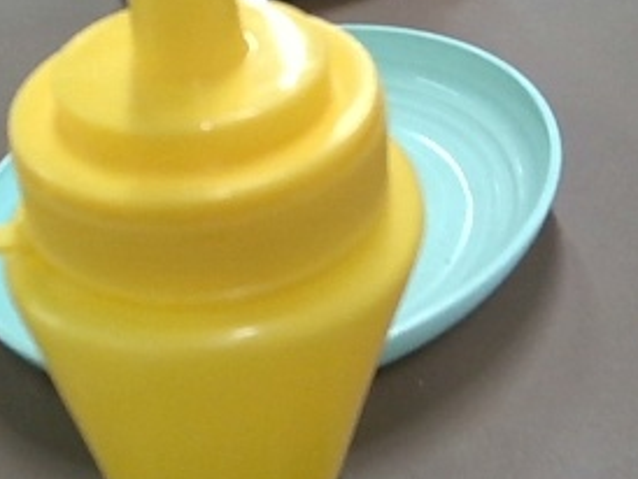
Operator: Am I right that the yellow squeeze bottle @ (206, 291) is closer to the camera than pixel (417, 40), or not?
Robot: Yes.
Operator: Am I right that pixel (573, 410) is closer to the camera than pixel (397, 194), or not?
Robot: No.
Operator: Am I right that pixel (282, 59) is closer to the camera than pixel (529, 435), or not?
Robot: Yes.
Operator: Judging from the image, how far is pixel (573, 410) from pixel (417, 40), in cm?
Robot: About 17.5 centimetres.
